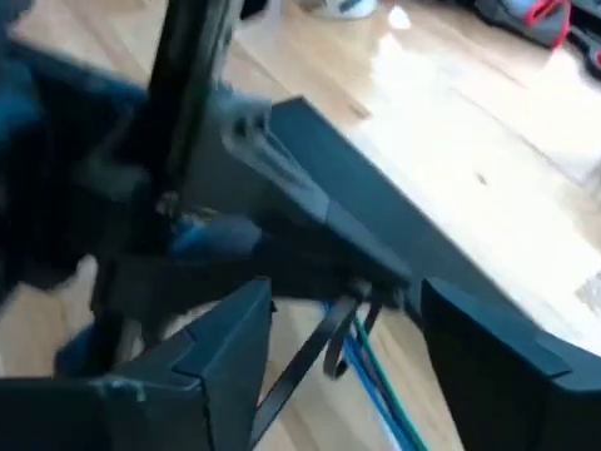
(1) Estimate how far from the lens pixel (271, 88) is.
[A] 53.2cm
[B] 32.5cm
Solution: B
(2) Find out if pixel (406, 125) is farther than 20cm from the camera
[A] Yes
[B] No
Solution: A
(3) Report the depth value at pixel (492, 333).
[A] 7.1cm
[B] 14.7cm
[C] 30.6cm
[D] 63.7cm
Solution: A
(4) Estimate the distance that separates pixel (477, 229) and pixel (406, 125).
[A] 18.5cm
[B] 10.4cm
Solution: B
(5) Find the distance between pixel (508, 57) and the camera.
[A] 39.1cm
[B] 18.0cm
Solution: A
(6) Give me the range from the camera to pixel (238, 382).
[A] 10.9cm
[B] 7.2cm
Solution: B
